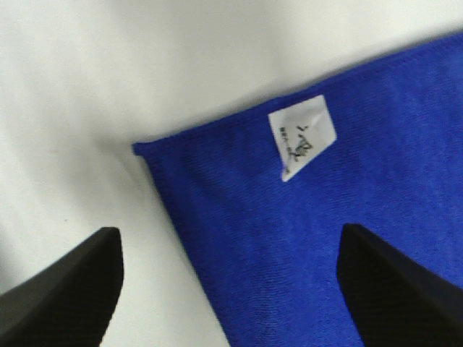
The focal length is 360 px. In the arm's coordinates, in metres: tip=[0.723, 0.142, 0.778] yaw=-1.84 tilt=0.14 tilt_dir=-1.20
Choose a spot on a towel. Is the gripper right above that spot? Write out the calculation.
Towel: pixel (259, 234)
Going straight down, the gripper lands at: (217, 197)
Error right in the image: about 0.021 m
Error up in the image: about -0.020 m
Image right, in the arm's axes = (cos(yaw), sin(yaw)) = (cos(-1.84), sin(-1.84)) = (-0.266, -0.964)
Image up, in the arm's axes = (-sin(yaw), cos(yaw)) = (0.964, -0.266)
Move = error right * image right + error up * image up = 0.021 * (-0.266, -0.964) + (-0.020) * (0.964, -0.266) = (-0.025, -0.015) m
New position = tip + move = (0.723, 0.142) + (-0.025, -0.015) = (0.698, 0.127) m
Length of the move = sqrt((-0.025)^2 + (-0.015)^2) = 0.029 m
Lined up (within 0.02 m)? 0.029 >= 0.02, so no
